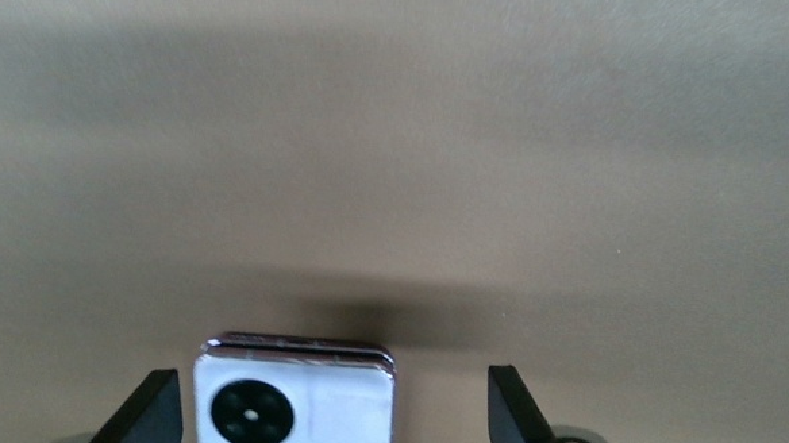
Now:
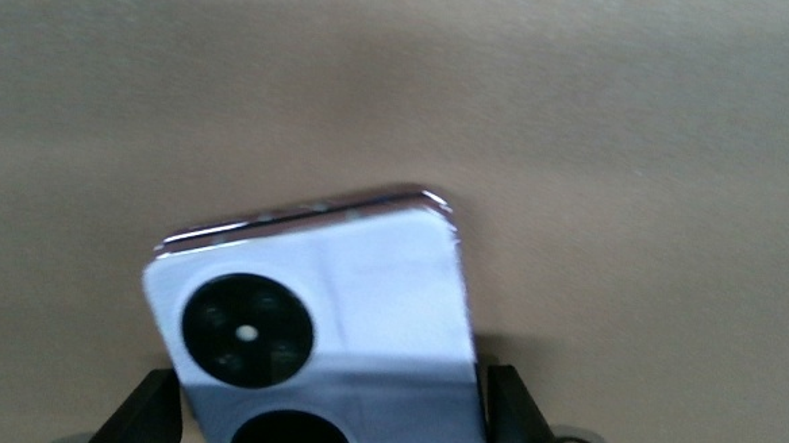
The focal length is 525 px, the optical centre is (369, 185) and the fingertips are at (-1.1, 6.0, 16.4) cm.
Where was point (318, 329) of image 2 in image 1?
[295, 423]
